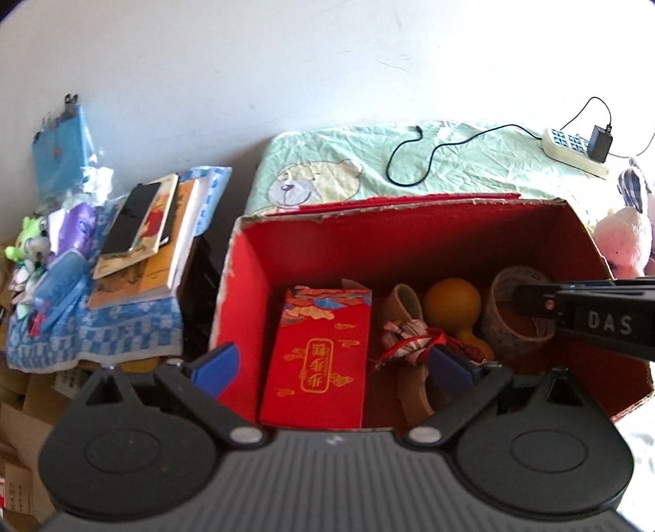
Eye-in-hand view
At which pixel can you see a red box, and how far away, in inches?

(x=246, y=295), 9.2 in

Is there a red packet in this image? Return a boolean.

True

how far away is pixel (x=435, y=197) from the camera in this shot
(in inches)

8.9 in.

